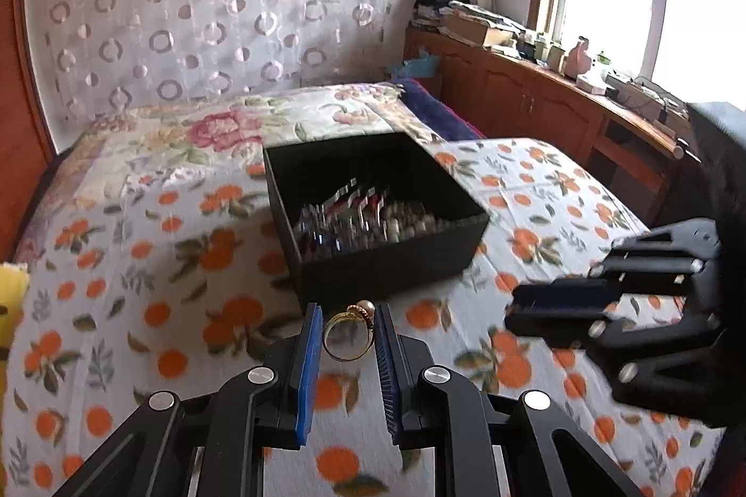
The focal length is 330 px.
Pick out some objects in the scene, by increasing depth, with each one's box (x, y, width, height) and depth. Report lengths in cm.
black box: [264, 133, 225, 176], 26.7 cm
floral bedspread: [15, 84, 425, 180], 99.8 cm
pink vase: [564, 37, 28, 43], 111.9 cm
cardboard box: [443, 14, 70, 33], 142.8 cm
wooden cabinet: [405, 29, 271, 193], 143.5 cm

